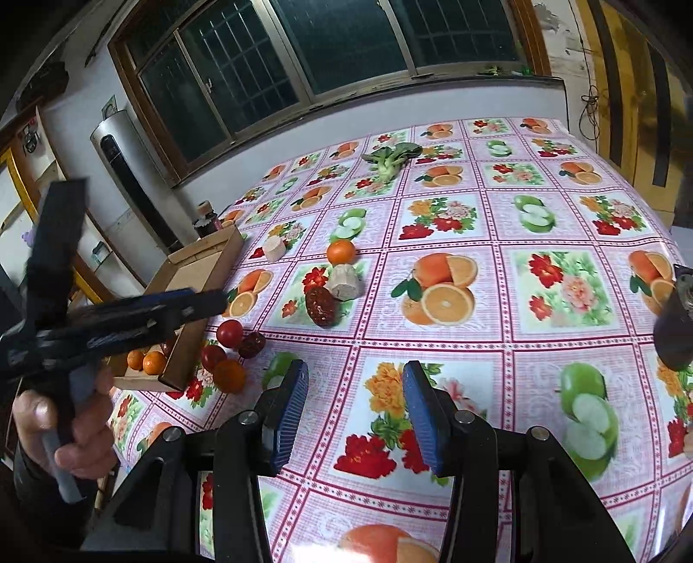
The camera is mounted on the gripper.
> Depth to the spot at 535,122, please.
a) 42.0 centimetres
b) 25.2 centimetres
a) 42.0 centimetres
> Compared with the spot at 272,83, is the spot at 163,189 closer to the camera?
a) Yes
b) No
b) No
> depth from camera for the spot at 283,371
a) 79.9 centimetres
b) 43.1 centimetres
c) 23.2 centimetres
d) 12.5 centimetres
c) 23.2 centimetres
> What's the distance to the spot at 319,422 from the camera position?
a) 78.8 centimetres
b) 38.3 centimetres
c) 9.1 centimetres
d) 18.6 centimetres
d) 18.6 centimetres
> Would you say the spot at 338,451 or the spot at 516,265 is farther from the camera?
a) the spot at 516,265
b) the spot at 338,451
a) the spot at 516,265
